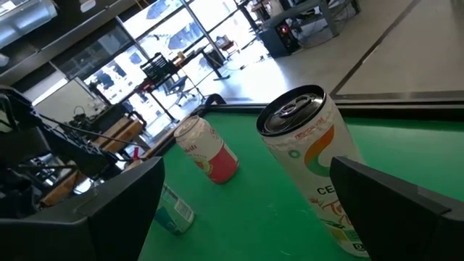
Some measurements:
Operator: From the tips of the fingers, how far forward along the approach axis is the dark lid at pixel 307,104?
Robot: The dark lid at pixel 307,104 is 63mm ahead.
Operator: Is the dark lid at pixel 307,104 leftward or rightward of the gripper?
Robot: Right, judging by the image.
